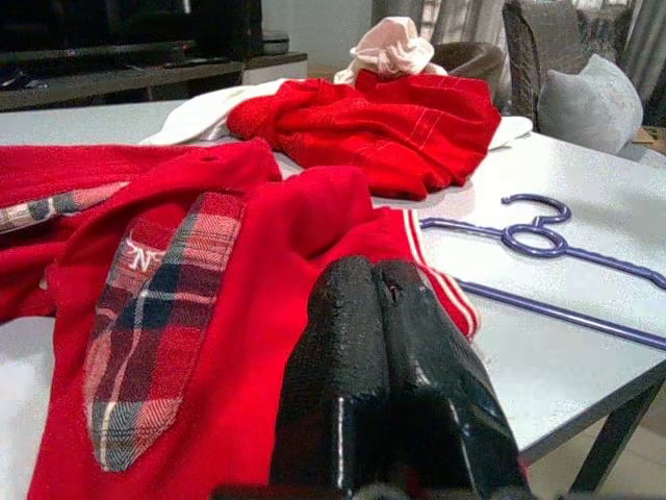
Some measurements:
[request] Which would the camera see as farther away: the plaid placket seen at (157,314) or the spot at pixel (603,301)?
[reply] the spot at pixel (603,301)
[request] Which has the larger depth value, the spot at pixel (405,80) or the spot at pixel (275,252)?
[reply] the spot at pixel (405,80)
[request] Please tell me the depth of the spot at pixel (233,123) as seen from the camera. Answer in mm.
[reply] 497 millimeters
